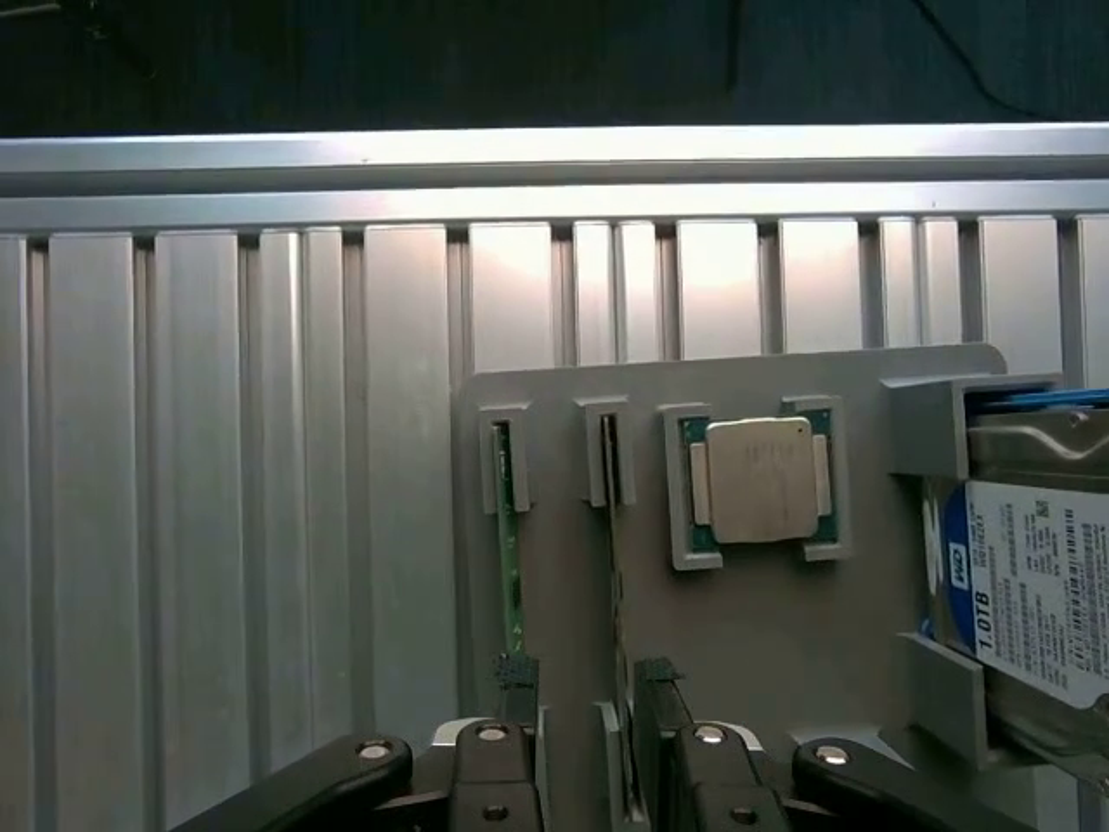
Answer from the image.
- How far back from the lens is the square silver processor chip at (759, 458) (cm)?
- That's 23.9 cm.
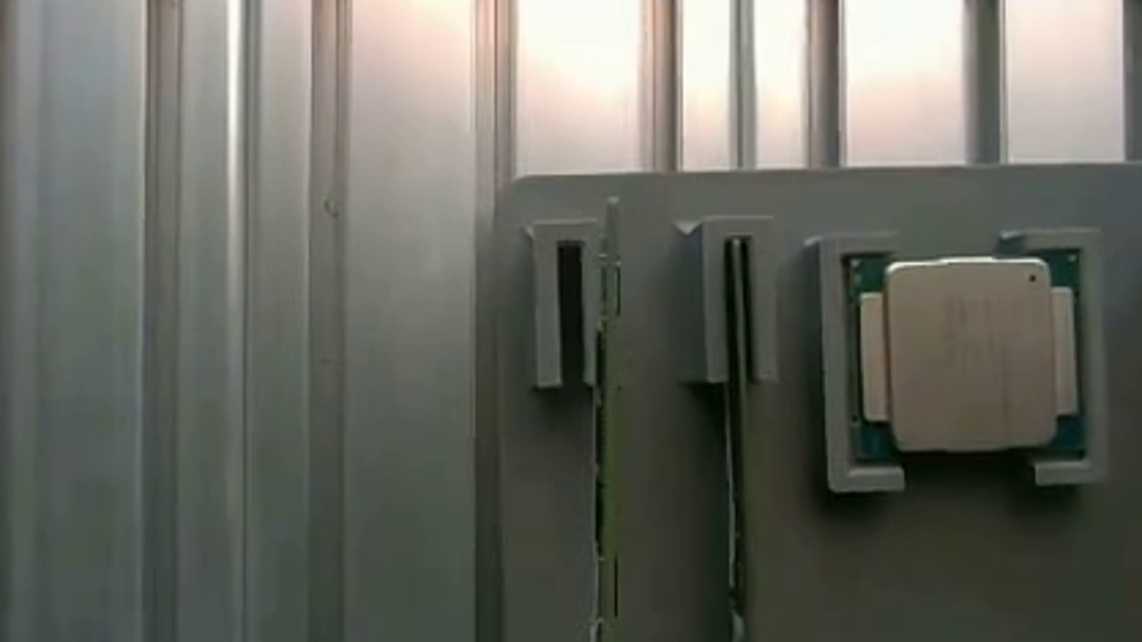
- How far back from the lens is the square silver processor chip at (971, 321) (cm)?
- That's 23.9 cm.
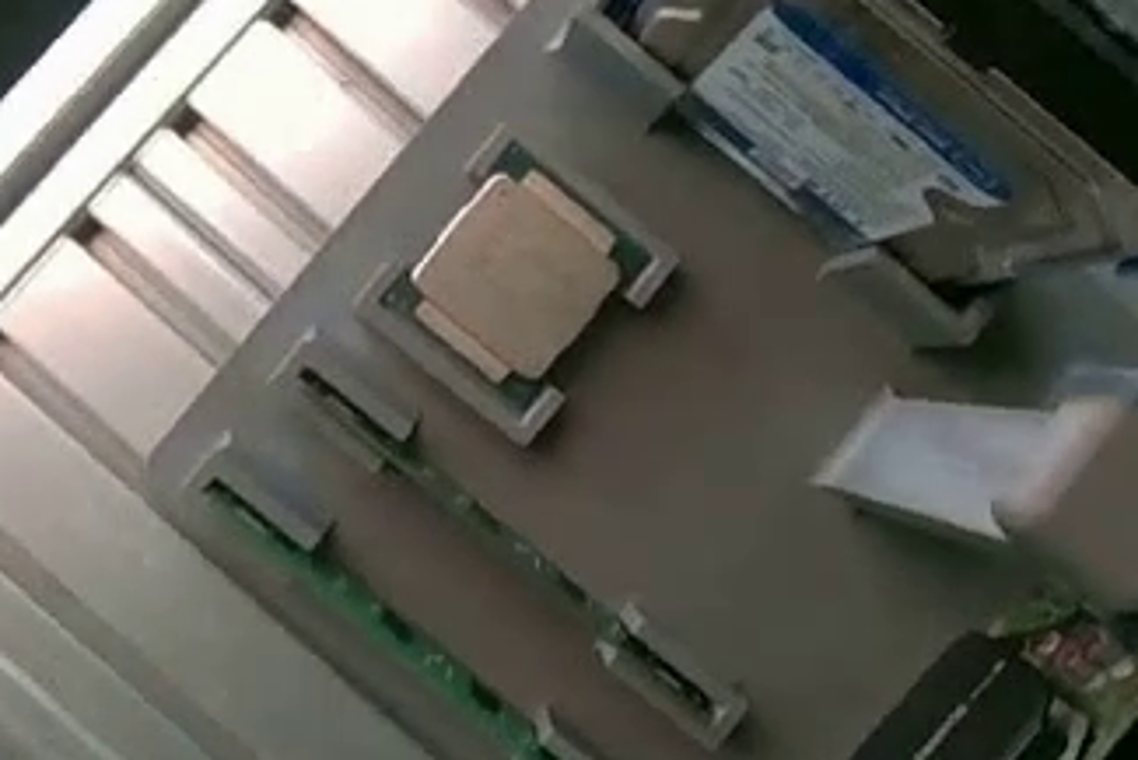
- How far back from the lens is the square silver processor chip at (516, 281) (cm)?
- That's 35.6 cm.
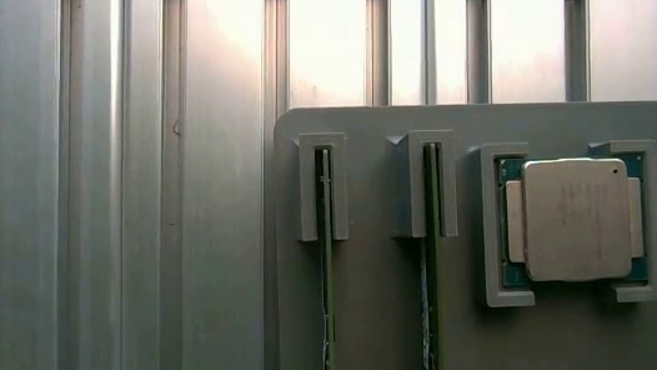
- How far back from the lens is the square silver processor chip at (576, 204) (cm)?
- That's 17.1 cm.
